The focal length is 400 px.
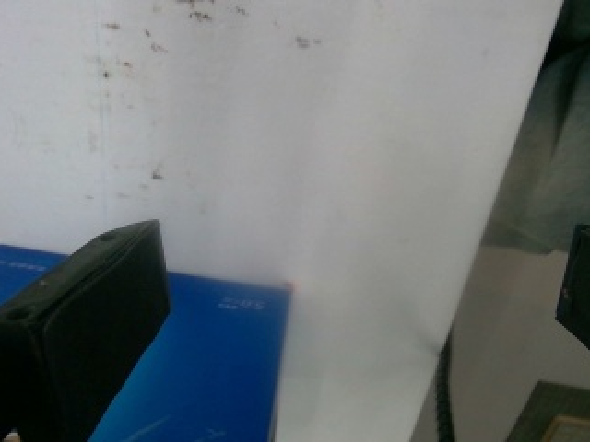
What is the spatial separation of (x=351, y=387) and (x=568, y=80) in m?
0.390

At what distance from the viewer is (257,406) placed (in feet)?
0.743

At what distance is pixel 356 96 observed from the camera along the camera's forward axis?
0.918 feet

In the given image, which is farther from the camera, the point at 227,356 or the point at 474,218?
the point at 474,218

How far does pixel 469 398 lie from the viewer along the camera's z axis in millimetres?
1234

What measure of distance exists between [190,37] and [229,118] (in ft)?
0.189

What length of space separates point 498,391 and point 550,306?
33.0cm

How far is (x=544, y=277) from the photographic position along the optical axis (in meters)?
1.067

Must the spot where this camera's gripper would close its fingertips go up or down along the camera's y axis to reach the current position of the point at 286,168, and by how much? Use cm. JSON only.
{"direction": "up", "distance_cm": 4.7}

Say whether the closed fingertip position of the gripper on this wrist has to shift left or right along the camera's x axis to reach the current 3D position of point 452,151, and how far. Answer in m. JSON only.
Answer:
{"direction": "right", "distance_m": 0.100}

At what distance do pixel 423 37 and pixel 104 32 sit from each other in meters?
0.213

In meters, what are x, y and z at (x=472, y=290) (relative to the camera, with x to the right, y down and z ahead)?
(0.499, 0.194, 1.086)

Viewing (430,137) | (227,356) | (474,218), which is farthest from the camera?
(474,218)

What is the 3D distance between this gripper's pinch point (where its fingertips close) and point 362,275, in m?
0.226

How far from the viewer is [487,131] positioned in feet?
0.928

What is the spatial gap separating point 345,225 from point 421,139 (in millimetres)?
87

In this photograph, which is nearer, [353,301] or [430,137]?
[430,137]

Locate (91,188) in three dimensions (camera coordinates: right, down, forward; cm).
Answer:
(-15.5, -2.5, 31.7)

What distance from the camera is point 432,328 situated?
348 millimetres

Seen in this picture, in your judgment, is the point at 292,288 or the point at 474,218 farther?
the point at 292,288

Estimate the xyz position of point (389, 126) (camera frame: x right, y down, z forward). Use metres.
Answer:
(0.069, -0.069, 0.286)

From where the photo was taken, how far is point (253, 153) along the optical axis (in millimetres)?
299

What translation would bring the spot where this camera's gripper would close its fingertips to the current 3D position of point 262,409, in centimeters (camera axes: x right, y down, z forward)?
(-3.5, 9.8, 11.3)

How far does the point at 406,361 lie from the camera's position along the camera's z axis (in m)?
0.363

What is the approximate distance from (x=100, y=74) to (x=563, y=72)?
443 mm

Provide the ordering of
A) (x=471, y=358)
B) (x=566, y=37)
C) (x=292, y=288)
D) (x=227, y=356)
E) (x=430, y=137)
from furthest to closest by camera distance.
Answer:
(x=471, y=358)
(x=566, y=37)
(x=292, y=288)
(x=430, y=137)
(x=227, y=356)

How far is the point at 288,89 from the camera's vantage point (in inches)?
11.06
